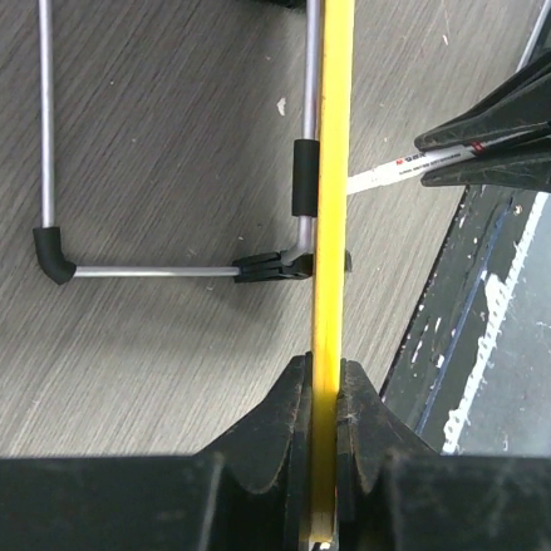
(1) How far off is the yellow strip from whoever took this picture (cm)?
Solution: About 11.3 cm
(2) Lateral offset, tool tip to the yellow strip (cm)?
Solution: 0.3 cm right
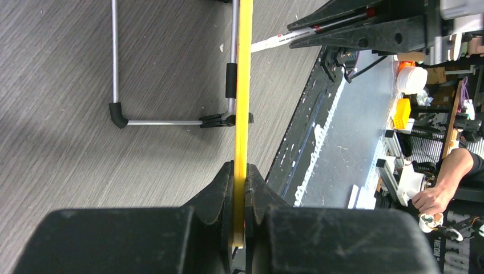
(3) How far off is the yellow strip from whoever took this picture (cm)?
Solution: About 11.3 cm
(4) Lateral offset, tool tip to the yellow strip (cm)?
Solution: 0.2 cm right
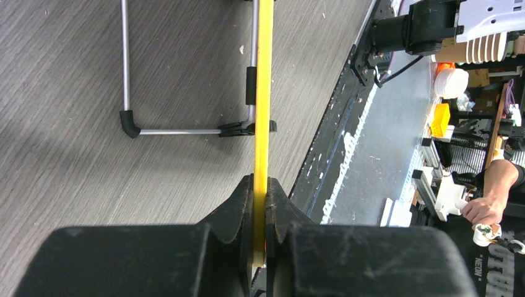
(5) How far off is the yellow strip from whoever took this picture (cm)?
Solution: About 10.7 cm
(6) Lateral offset, tool tip to the yellow strip (cm)?
Solution: 0.4 cm right
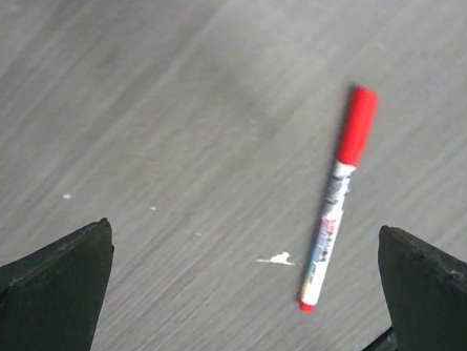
(7) How far off is the red cap at (364, 99) from whoever took this picture (cm)?
Solution: About 23.6 cm
(8) Lateral offset, tool tip to the red cap at (364, 99) (cm)?
Solution: 6.1 cm right
